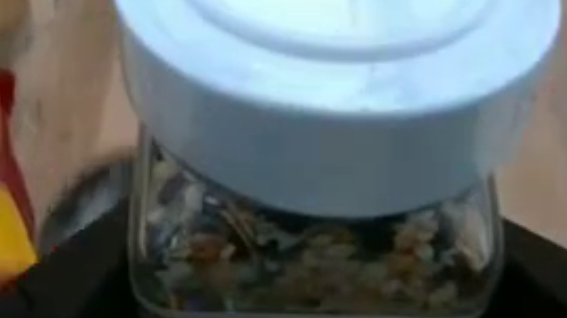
At which pixel can you see the seasoning jar, and how far away, in millimeters? -> [319, 154], 58mm
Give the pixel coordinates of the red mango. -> No red mango in view, so I can't say.
From this vantage point, how far off is the surface at [506, 241]? Reply in plain English. -> The distance from the camera to the surface at [506, 241] is 88mm.
